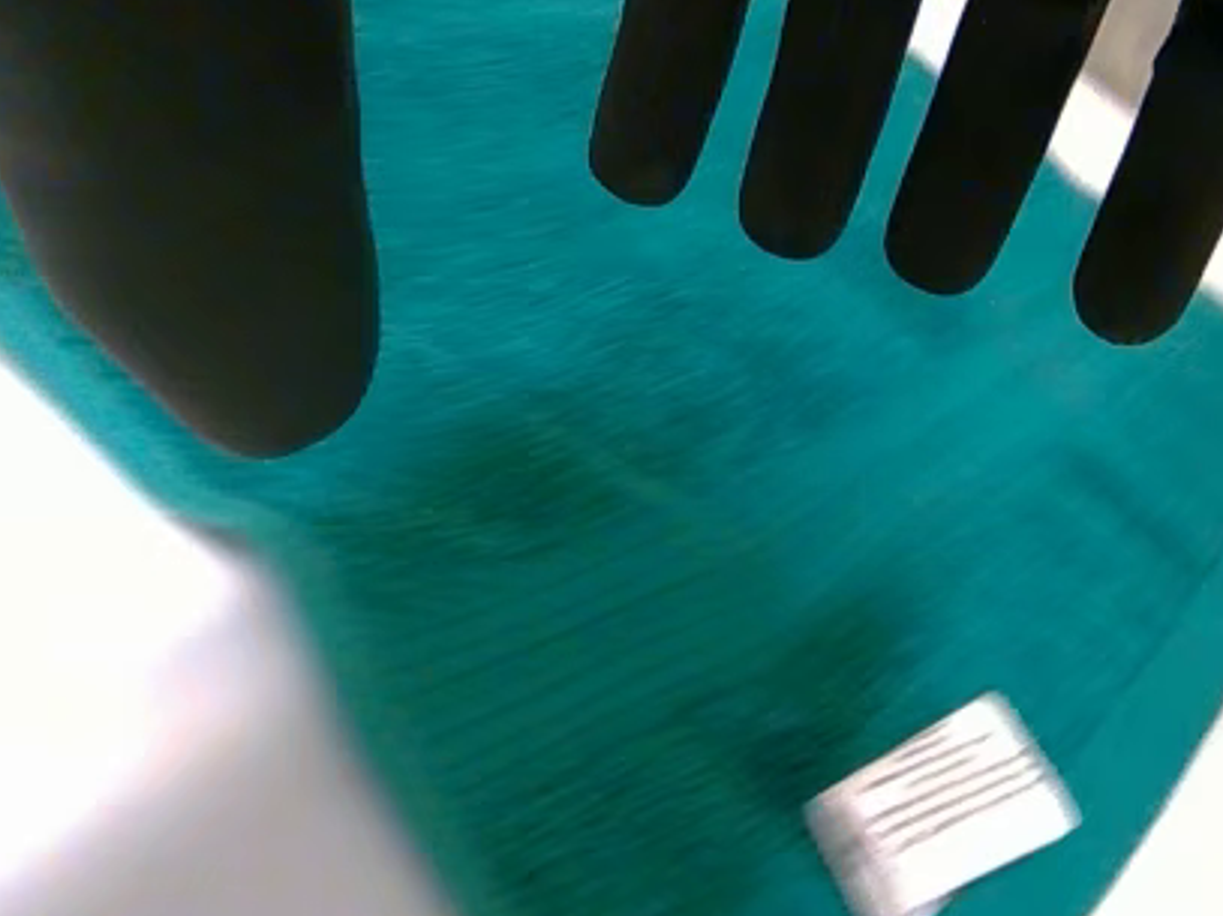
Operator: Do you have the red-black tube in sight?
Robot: nope
Operator: Locate the label and estimate the distance from the camera (millimetres).
Robot: x=939, y=812, 209 millimeters
